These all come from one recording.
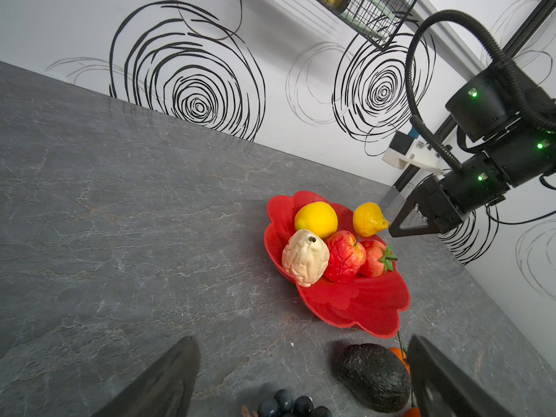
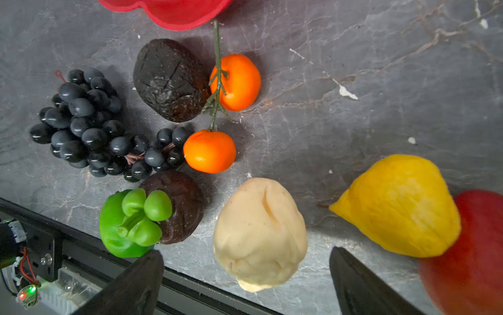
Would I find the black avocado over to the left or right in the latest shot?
Left
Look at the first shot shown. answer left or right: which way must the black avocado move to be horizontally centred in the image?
Left
